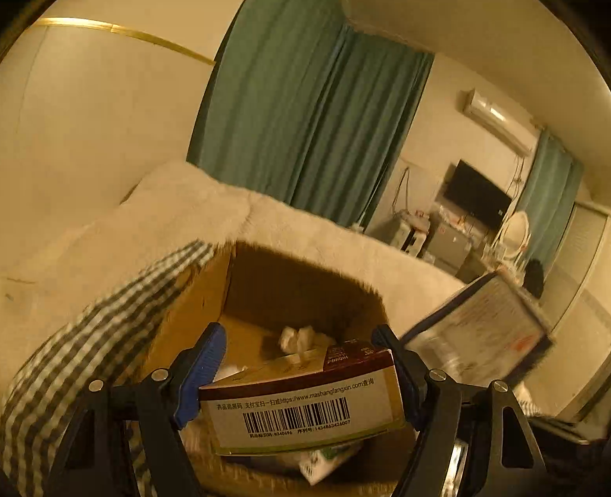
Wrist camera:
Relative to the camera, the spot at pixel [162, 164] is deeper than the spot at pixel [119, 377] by 22.6 in.
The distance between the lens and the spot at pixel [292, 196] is 100.7 in.
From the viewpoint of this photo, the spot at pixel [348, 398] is 2.7 in away.
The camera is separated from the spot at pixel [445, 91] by 68.7 in.
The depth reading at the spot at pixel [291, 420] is 2.6 in.
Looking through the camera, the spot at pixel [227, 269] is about 12.6 in away.
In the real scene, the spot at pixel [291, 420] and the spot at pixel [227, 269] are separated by 10.9 in, point to point.
